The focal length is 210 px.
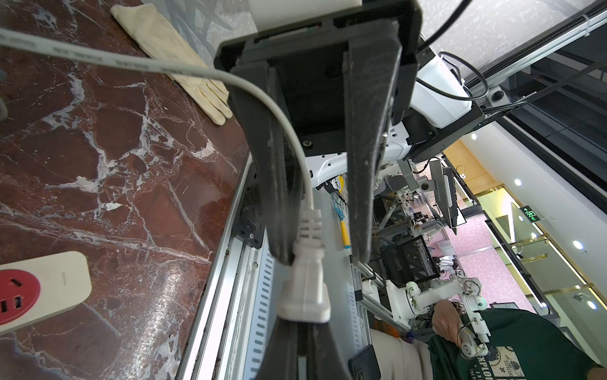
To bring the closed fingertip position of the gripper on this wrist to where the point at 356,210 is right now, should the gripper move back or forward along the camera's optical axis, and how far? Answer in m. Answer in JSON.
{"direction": "back", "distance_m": 0.021}

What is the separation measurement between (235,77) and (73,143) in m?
0.296

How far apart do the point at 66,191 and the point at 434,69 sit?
0.431 m

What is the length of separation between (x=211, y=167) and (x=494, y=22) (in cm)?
72.1

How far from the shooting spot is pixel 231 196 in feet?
1.411

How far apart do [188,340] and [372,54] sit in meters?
0.345

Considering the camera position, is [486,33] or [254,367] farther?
[486,33]

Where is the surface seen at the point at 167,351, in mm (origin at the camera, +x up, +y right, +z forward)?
(-177, -157, 247)

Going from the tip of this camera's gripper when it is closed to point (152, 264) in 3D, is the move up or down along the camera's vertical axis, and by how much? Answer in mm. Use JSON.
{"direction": "down", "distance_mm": 40}

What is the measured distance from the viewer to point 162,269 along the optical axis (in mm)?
277

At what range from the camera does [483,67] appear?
57.0 cm

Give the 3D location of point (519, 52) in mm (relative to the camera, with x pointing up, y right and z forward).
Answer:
(324, 551, 538)

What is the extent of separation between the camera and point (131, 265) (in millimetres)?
253

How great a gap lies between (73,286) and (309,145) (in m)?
0.240

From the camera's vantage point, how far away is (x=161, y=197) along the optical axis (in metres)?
0.313

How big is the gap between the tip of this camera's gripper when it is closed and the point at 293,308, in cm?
2.6

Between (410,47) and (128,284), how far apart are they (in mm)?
332

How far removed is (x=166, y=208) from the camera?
31.3 centimetres

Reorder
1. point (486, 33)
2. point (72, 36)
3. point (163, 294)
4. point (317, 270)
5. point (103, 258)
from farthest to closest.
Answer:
1. point (486, 33)
2. point (72, 36)
3. point (163, 294)
4. point (103, 258)
5. point (317, 270)

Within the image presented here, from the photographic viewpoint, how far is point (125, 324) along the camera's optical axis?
0.228 m

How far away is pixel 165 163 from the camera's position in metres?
0.341

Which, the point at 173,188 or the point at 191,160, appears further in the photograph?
the point at 191,160

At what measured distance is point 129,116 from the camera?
32.3cm

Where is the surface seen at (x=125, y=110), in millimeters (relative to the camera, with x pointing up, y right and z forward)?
(111, -267, 322)

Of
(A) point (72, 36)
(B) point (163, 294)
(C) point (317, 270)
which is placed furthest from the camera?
(A) point (72, 36)

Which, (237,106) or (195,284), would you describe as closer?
(237,106)

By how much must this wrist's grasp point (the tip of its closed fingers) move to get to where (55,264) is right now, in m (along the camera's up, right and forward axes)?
(-0.011, -0.215, 0.090)
